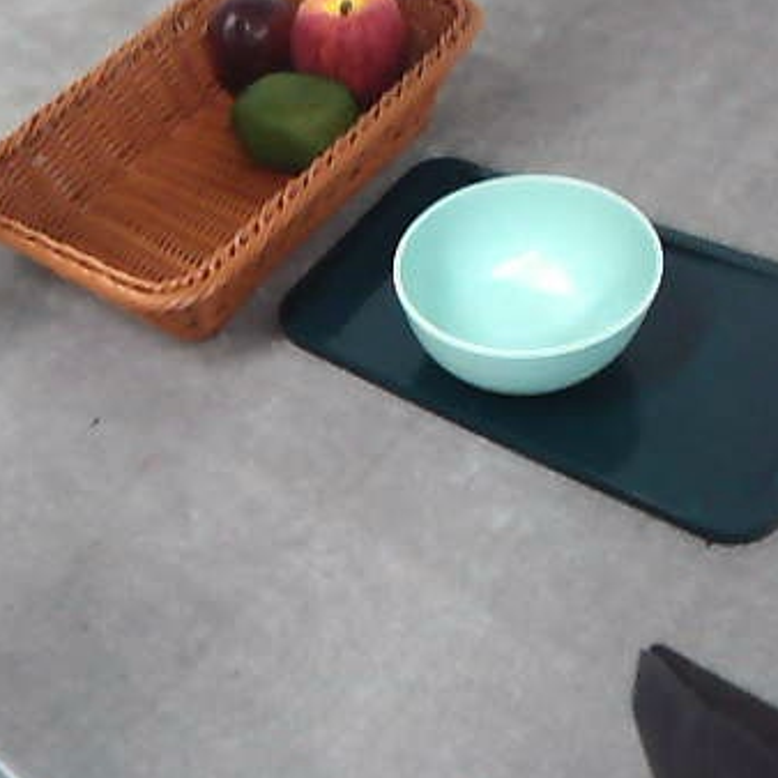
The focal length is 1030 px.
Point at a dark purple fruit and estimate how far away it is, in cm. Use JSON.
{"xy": [247, 33], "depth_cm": 62.7}
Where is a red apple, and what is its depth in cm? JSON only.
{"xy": [351, 33], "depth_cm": 59.4}
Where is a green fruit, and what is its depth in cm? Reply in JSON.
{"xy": [288, 113], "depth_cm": 58.2}
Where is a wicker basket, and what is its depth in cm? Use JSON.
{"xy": [125, 187], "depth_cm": 64.6}
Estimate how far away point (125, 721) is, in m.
0.434
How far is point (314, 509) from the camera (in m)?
0.484
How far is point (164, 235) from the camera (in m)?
0.611
